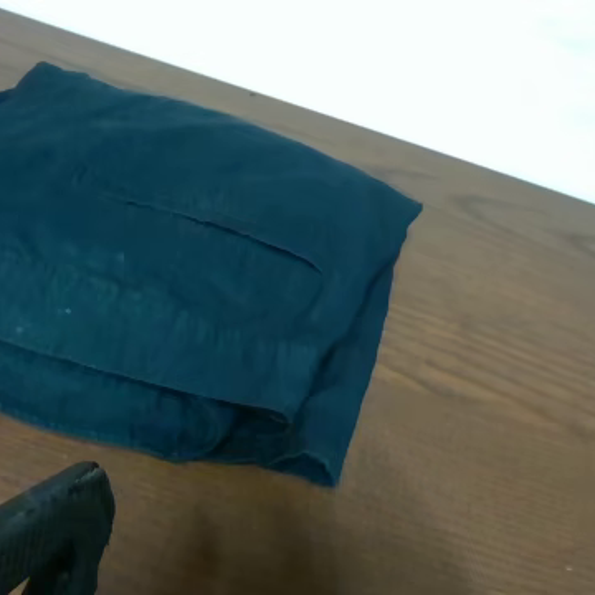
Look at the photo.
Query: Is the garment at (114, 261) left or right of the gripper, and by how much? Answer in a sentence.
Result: The lateral offset of the garment from the gripper fingertips is 11.9 cm left.
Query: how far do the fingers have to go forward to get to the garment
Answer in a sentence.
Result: To be level with the garment, the gripper must still advance 16.6 cm.
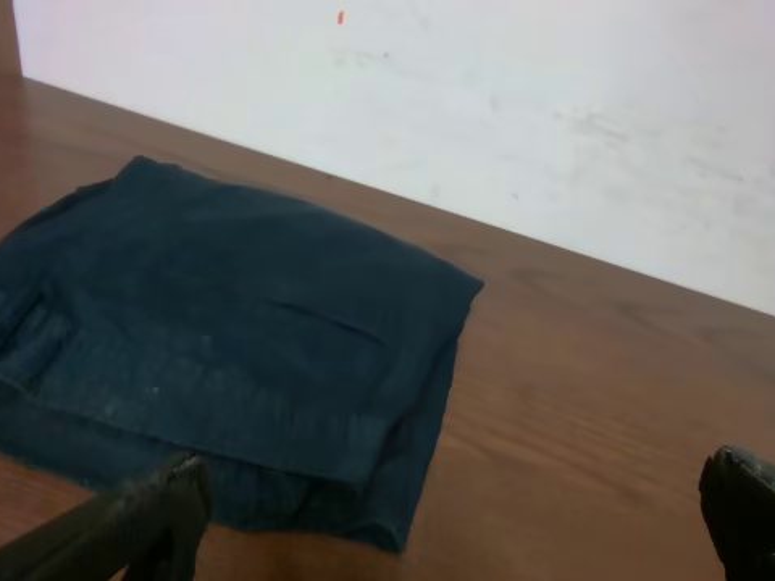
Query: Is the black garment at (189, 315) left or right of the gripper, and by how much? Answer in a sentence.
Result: The lateral offset of the black garment from the gripper fingertips is 14.4 cm left.
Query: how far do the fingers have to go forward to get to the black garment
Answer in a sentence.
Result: To be level with the black garment, the gripper must still advance 17.6 cm.
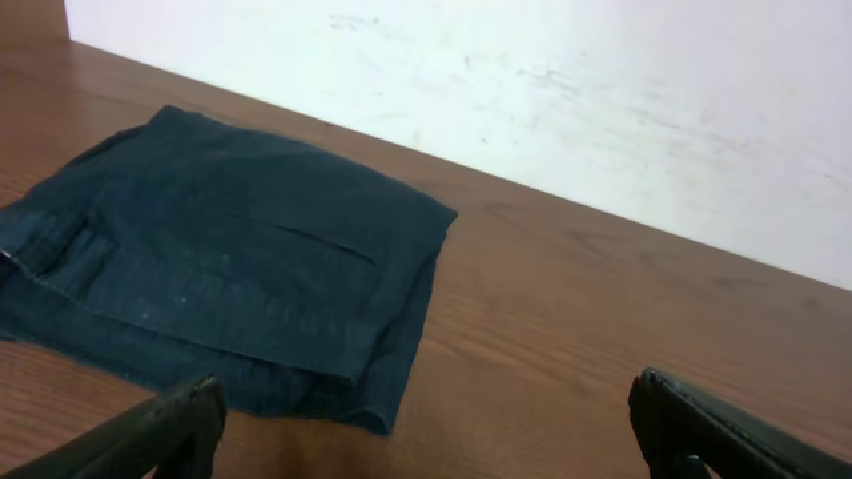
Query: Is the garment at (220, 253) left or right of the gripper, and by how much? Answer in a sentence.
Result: The lateral offset of the garment from the gripper fingertips is 13.0 cm left.
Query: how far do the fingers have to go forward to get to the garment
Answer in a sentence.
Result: To be level with the garment, the gripper must still advance 16.8 cm.
